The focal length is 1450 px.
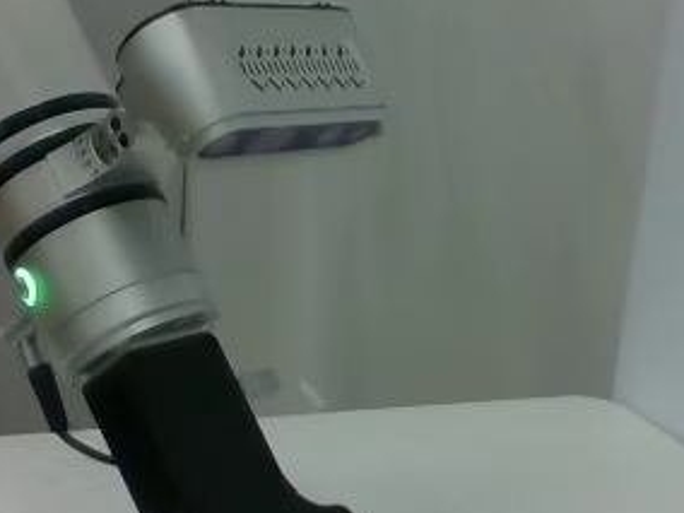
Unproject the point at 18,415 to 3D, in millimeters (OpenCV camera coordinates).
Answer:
(-470, 231, 2115)

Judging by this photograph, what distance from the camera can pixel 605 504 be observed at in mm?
741

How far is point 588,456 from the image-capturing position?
0.80m

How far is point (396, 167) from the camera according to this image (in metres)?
1.47

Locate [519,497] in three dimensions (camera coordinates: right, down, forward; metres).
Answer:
(0.090, 0.123, 0.739)

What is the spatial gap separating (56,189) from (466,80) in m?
0.90

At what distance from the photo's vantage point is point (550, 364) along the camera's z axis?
48.48 inches

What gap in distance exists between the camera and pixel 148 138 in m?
0.47

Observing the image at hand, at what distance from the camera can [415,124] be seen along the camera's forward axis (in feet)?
4.67

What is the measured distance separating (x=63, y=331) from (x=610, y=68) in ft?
2.48

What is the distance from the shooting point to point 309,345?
1696mm

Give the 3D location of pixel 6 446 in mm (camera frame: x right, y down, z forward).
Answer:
(-173, 98, 751)

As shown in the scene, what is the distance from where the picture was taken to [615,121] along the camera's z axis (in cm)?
113.0

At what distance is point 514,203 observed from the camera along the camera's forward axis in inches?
49.82
